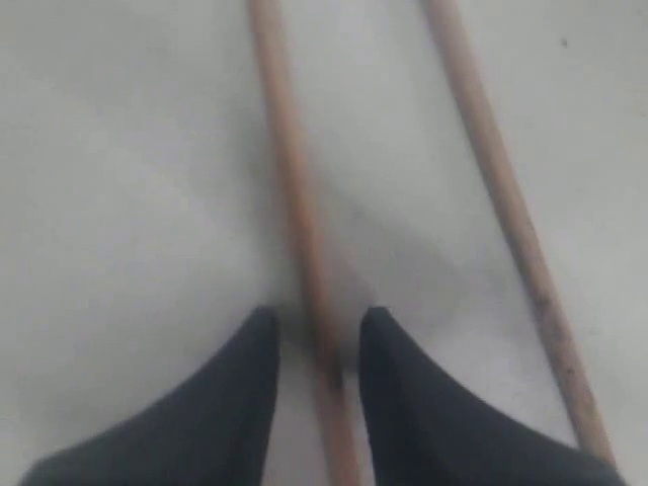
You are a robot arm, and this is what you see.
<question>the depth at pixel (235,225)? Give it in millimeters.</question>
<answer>123 mm</answer>
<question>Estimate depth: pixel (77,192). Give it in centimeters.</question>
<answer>12.1 cm</answer>
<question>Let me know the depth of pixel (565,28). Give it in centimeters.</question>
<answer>12.0 cm</answer>
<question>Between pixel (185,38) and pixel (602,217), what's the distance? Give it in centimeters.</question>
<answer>11.0 cm</answer>
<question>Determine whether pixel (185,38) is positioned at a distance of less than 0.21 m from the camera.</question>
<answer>Yes</answer>
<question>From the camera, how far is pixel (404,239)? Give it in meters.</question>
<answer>0.125 m</answer>
